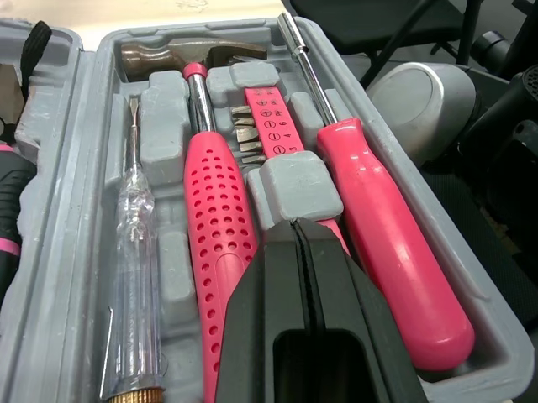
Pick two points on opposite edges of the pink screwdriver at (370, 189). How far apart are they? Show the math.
True size ≈ 2.0 cm
Opposite edges: (343, 203), (392, 178)
Size in pixels = sqrt((392 - 343)^2 + (203 - 178)^2) = 55 px
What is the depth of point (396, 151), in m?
0.127
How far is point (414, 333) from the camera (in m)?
0.084
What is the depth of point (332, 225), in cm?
10.4
